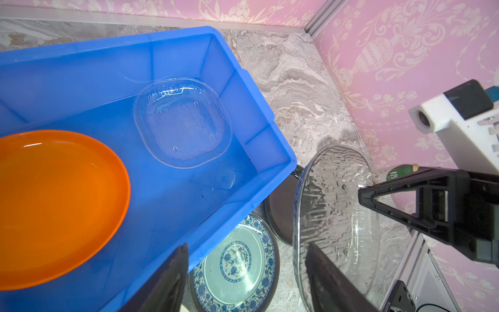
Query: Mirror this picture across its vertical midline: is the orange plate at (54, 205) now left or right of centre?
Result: Right.
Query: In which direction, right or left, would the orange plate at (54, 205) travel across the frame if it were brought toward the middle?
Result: Right.
